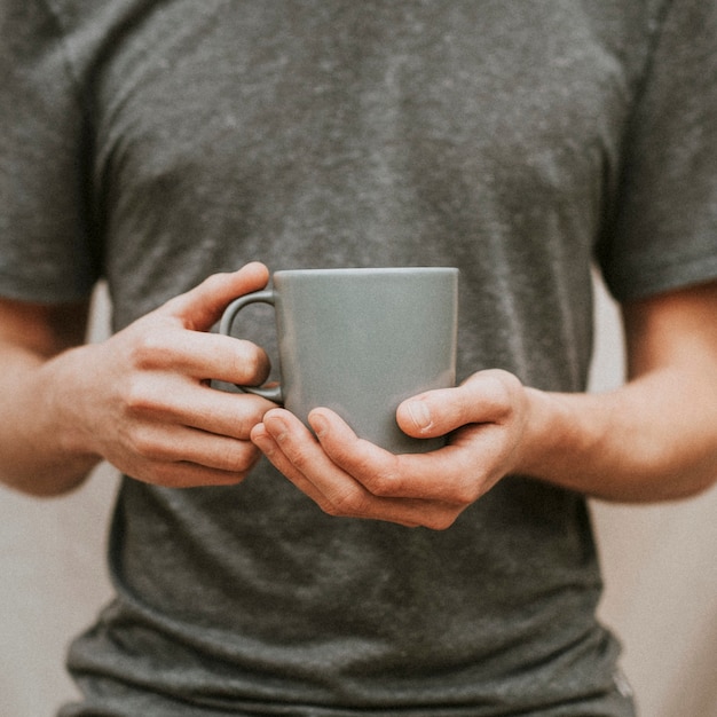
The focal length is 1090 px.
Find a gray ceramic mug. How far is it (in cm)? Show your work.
Location: (361, 343)
Endpoints: (219, 329), (455, 349)
Size in pixels = sqrt((455 - 219)^2 + (349 - 329)^2) = 237 px
Actual size ≈ 11.1 cm
Distance = focal length * actual size / size in pixels = 1090 * 11.1 / 237 = 51.1 cm
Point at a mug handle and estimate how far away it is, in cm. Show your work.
Location: (227, 330)
Endpoints: (242, 297), (265, 398)
Size in pixels = sqrt((265 - 242)^2 + (398 - 297)^2) = 104 px
Actual size ≈ 5.1 cm
Distance = focal length * actual size / size in pixels = 1090 * 5.1 / 104 = 53.5 cm
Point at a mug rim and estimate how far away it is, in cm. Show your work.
Location: (367, 270)
Endpoints: (273, 273), (458, 270)
Size in pixels = sqrt((458 - 273)^2 + (273 - 270)^2) = 185 px
Actual size ≈ 8.5 cm
Distance = focal length * actual size / size in pixels = 1090 * 8.5 / 185 = 50.1 cm
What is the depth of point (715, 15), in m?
0.698
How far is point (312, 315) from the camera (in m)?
0.509
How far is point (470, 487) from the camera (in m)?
0.526
